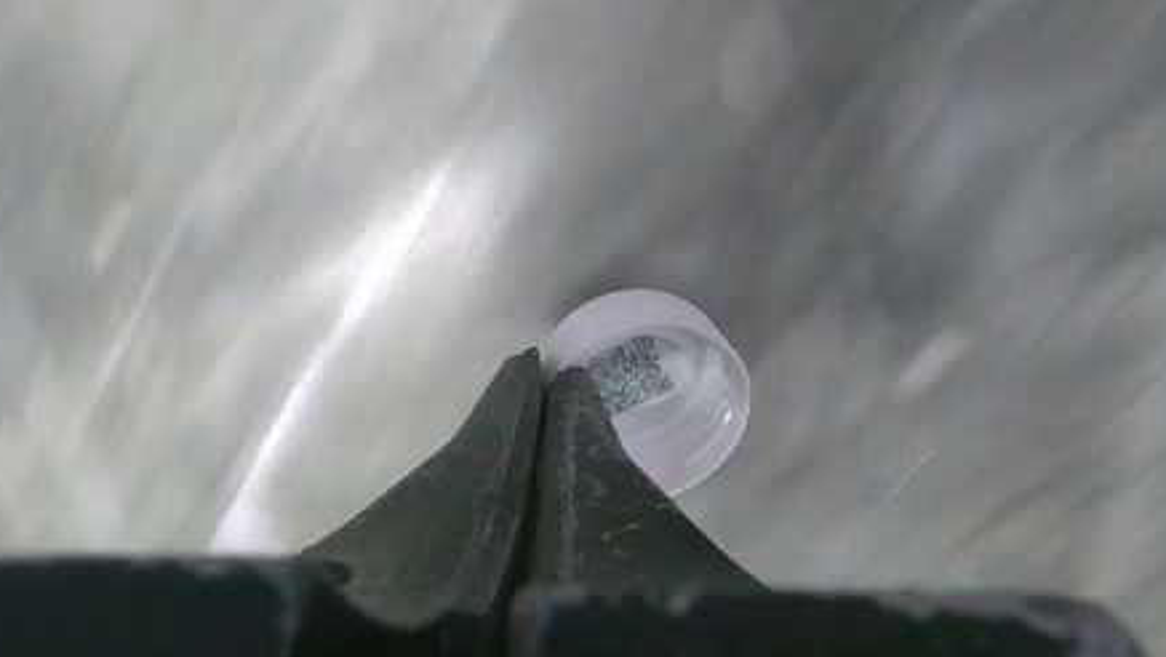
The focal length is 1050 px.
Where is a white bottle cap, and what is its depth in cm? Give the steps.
Location: (668, 375)
Edge pixels: (587, 303), (730, 450)
Span in the image = sqrt((730 - 587)^2 + (450 - 303)^2) = 205 px
Physical span ≈ 3.3 cm
Distance = focal length * physical span / span in the image = 1050 * 3.3 / 205 = 16.9 cm
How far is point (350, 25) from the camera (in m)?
0.144
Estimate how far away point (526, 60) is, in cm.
14.4
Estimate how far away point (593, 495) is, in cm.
9.5
